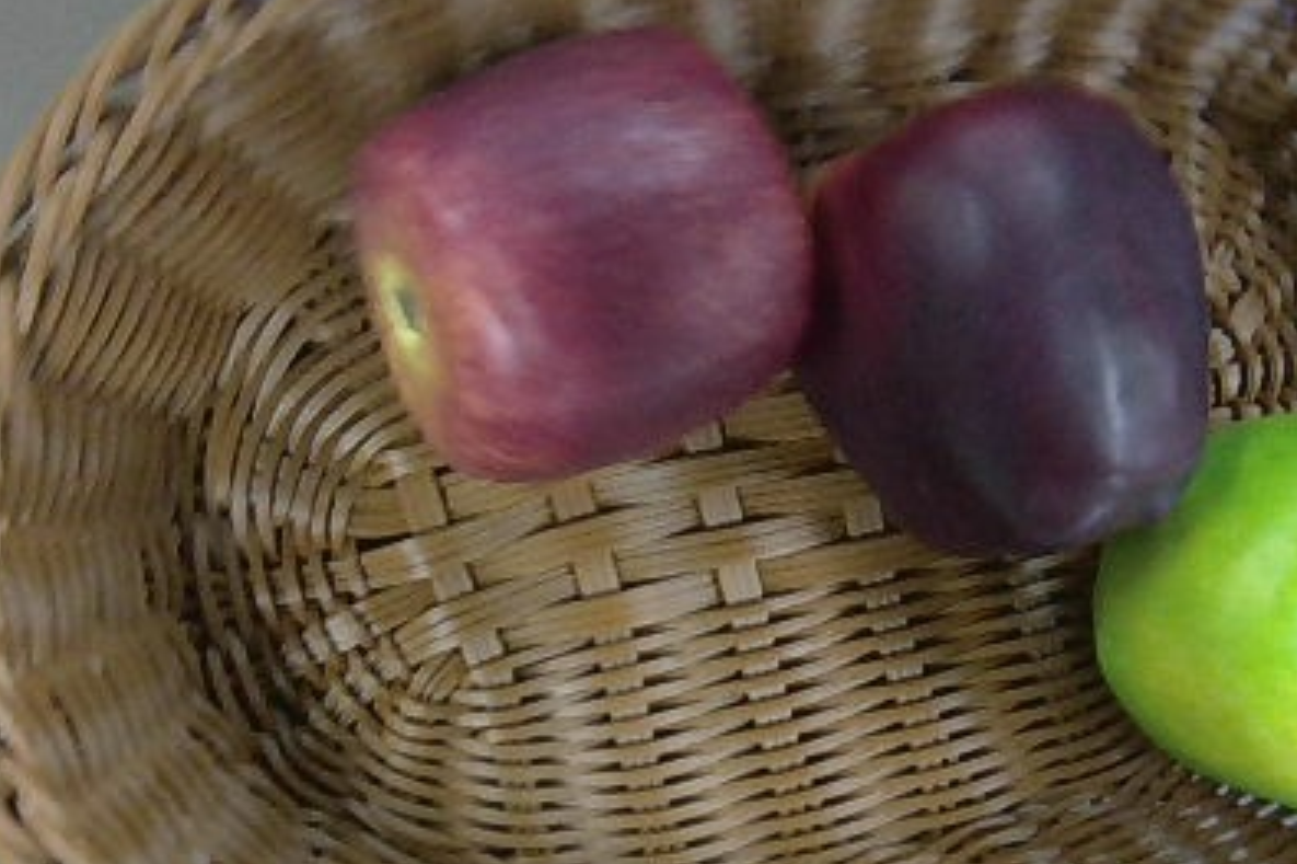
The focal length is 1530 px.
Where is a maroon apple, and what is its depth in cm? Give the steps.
Position in the image: (1003, 363)
Edges: (1003, 87), (1003, 553)
Span in pixels = 553 - 87 = 466 px
Actual span ≈ 7.9 cm
Depth = focal length · actual span / span in pixels = 1530 · 7.9 / 466 = 25.9 cm
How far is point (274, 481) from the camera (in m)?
0.310
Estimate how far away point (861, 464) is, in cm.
28.8
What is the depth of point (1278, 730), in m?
0.283
